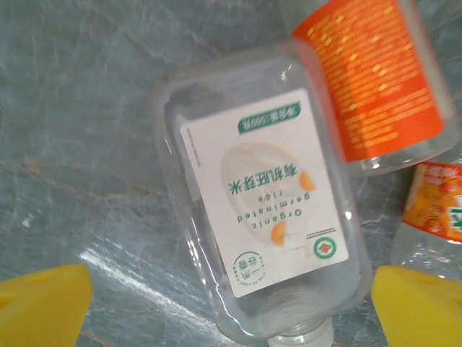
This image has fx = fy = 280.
In this shot, the vertical image direction of the white-label bottle seen at column 263, row 210 with respect to the orange-label bottle seen at column 368, row 79 is down.
Taking the white-label bottle seen at column 263, row 210 as reference, the orange-label bottle seen at column 368, row 79 appears on the right side in the photo.
